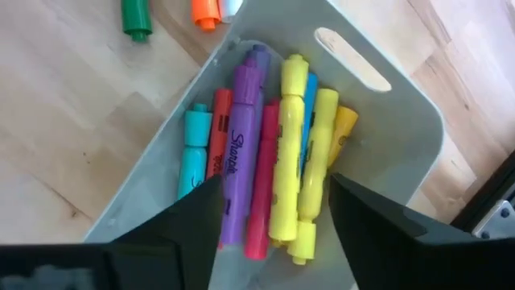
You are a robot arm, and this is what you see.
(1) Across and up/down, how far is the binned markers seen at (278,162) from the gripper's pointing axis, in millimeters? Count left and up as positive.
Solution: (-4, -20)
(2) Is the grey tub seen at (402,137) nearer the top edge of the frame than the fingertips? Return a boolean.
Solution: true
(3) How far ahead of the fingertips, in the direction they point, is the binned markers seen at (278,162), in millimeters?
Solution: 68
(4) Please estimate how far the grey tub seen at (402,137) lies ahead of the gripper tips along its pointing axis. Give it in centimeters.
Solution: 5.9
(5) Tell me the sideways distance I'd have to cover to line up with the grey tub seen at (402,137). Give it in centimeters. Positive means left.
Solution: -8.2
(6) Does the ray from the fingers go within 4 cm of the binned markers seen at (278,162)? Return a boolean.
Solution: true
